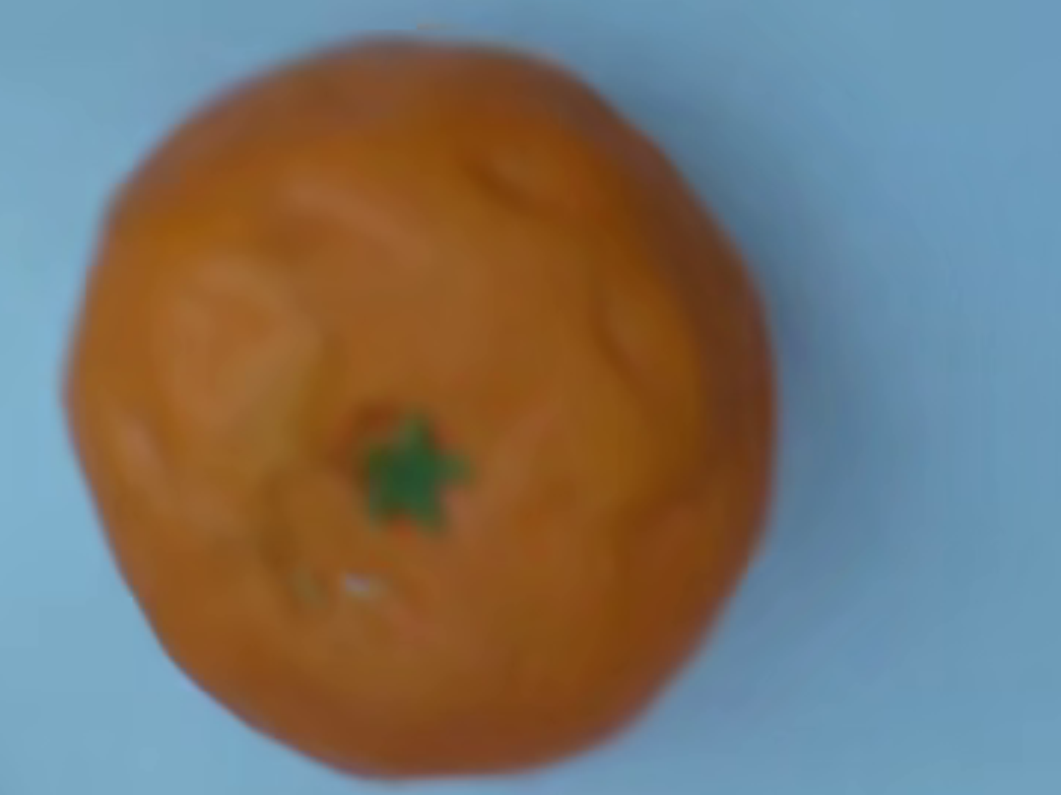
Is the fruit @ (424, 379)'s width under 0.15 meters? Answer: Yep.
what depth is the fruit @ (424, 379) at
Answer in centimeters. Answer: The camera sees the fruit @ (424, 379) at a depth of 15.6 centimeters.
